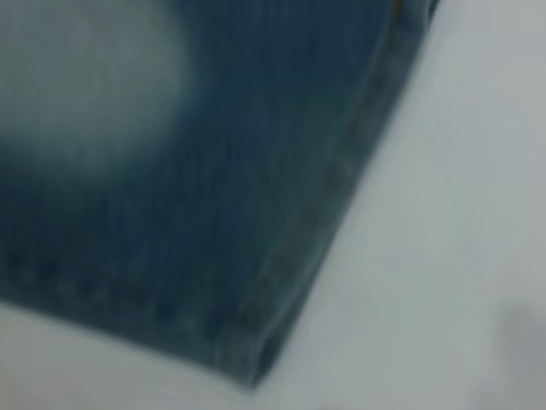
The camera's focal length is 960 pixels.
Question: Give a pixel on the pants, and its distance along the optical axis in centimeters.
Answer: (19,69), 42.8 cm

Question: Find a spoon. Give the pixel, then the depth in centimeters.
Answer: not in view

